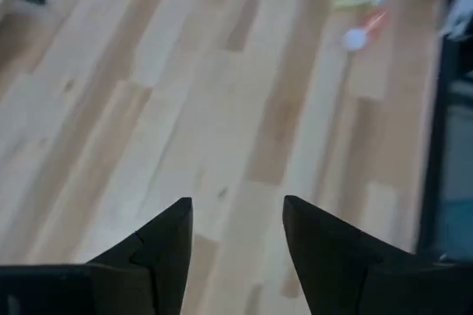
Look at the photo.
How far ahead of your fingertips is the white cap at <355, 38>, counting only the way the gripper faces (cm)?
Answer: 29.8 centimeters
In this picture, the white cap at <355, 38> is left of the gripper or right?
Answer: Right
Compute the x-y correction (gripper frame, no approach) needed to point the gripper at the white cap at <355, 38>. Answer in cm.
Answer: 17.4 centimeters to the right and 7.9 centimeters up
